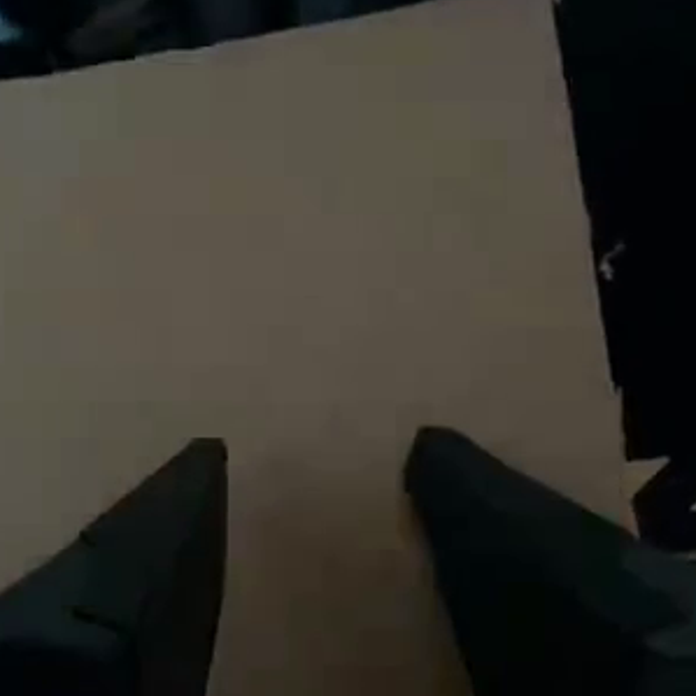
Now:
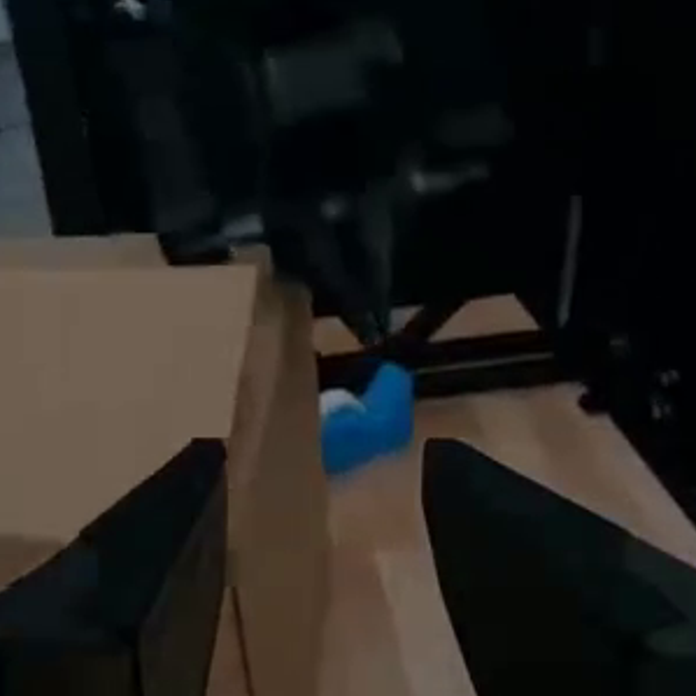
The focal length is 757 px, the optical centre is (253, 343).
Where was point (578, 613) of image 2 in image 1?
on the gripper
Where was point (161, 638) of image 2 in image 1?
on the gripper
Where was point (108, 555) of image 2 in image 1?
on the gripper
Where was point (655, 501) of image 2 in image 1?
out of view
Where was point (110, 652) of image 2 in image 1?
on the gripper
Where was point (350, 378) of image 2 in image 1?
hidden
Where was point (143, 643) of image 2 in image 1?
on the gripper
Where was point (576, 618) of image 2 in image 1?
on the gripper
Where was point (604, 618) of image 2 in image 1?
on the gripper
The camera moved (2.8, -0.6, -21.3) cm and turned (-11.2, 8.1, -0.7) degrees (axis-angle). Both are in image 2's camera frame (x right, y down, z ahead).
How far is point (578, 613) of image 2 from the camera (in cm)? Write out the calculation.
Same point in image 1: it moves with the camera, so can't triangulate
Estimated depth ~ 6.5 cm
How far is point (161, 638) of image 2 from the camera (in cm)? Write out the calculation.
Same point in image 1: it moves with the camera, so can't triangulate
Estimated depth ~ 6.4 cm
